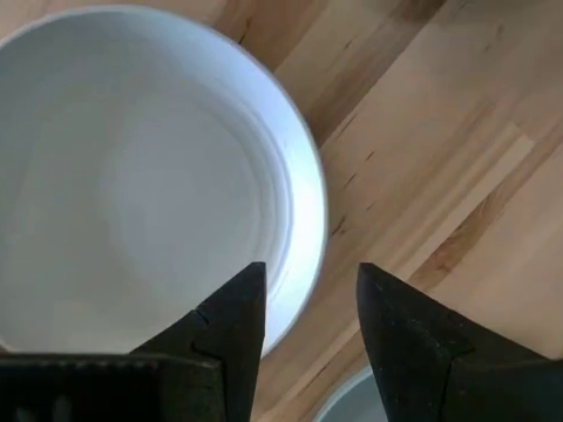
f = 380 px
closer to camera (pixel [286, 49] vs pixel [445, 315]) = pixel [445, 315]
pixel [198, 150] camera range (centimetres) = 20.4
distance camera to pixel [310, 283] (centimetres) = 19.1
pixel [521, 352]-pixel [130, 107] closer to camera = pixel [521, 352]
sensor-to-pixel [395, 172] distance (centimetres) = 20.9
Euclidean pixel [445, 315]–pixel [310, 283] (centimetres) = 12.1
